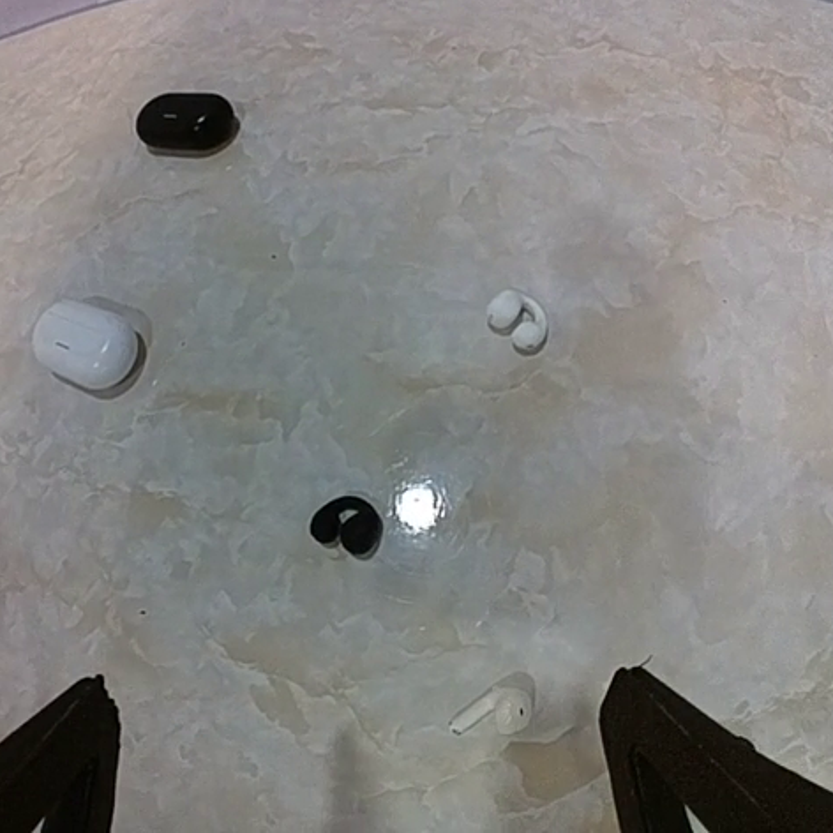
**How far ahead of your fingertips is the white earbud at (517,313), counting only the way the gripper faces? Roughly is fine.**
About 18 centimetres

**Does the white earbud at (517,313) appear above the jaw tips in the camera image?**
Yes

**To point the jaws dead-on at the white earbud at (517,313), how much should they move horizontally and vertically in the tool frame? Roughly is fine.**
Right: 7 centimetres and up: 2 centimetres

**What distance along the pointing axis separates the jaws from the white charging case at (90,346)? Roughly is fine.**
About 20 centimetres

